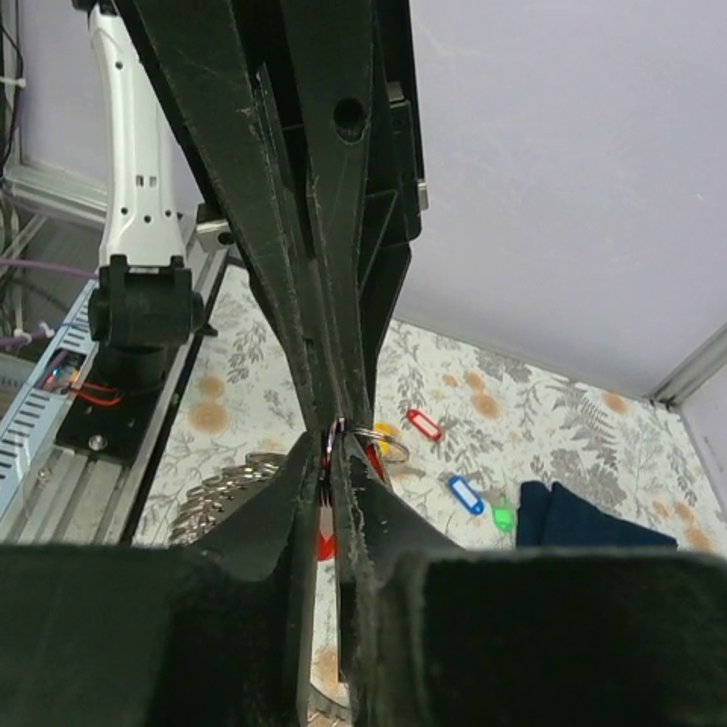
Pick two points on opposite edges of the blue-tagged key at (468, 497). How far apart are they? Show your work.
Real size ≈ 4.8 cm
Edge pixels: (450, 479), (483, 512)
Size in the image = √((483 - 450)² + (512 - 479)²) = 47 px
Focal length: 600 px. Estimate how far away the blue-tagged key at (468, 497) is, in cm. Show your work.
Distance = focal length × real size / size in the image = 600 × 4.8 / 47 = 61.3 cm
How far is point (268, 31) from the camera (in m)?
0.14
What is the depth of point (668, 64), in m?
0.63
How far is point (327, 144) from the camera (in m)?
0.14
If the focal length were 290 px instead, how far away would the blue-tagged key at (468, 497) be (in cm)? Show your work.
Distance = focal length × real size / size in the image = 290 × 4.8 / 47 = 29.6 cm
